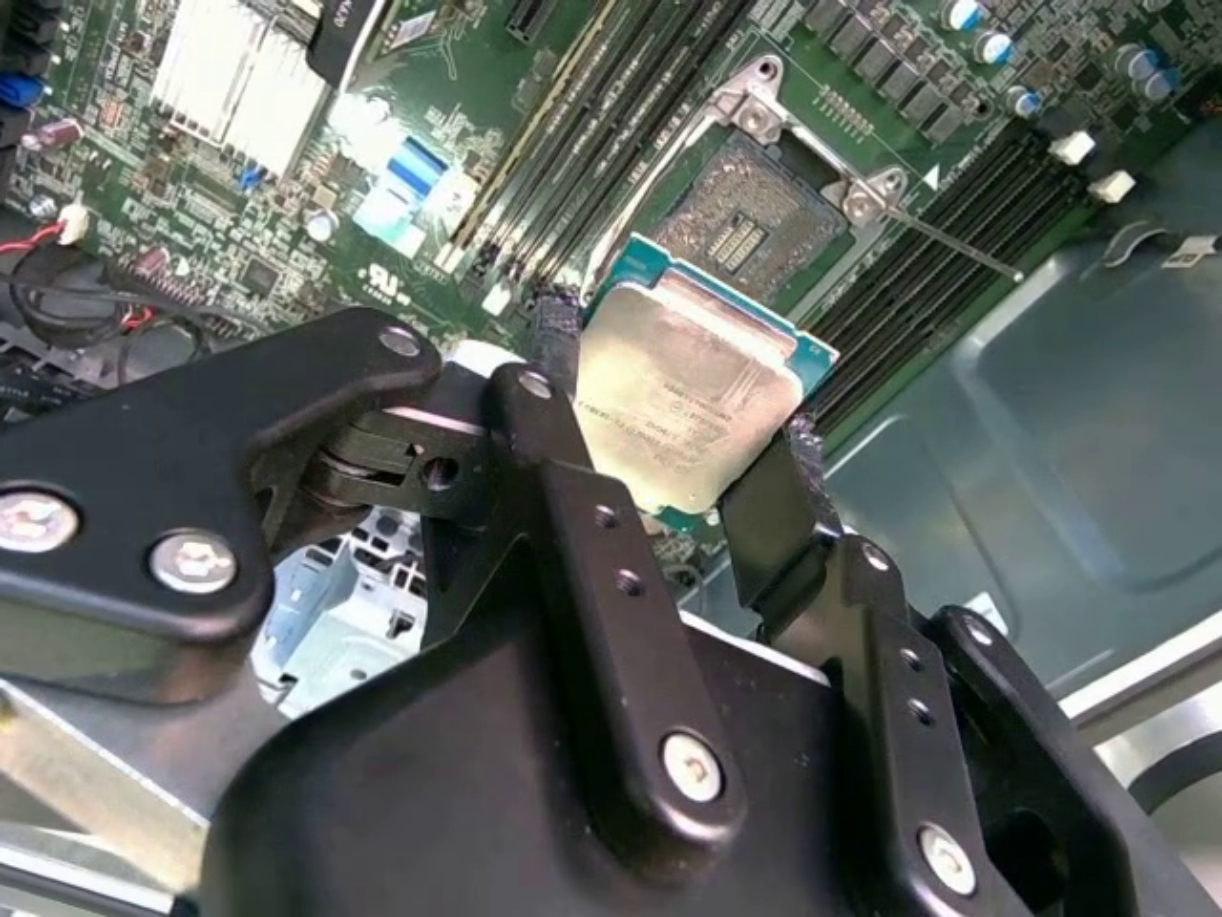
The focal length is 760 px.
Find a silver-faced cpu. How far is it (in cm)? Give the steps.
Position in the image: (697, 402)
Endpoints: (581, 333), (764, 444)
Size in the image = √((764 - 581)² + (444 - 333)²) = 214 px
True size ≈ 4.2 cm
Depth = focal length · true size / size in the image = 760 · 4.2 / 214 = 14.9 cm
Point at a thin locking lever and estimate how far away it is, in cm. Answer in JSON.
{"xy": [946, 237], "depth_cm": 25.5}
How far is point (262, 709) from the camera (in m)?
0.064
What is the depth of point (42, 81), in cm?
24.0
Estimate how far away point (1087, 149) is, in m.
0.224
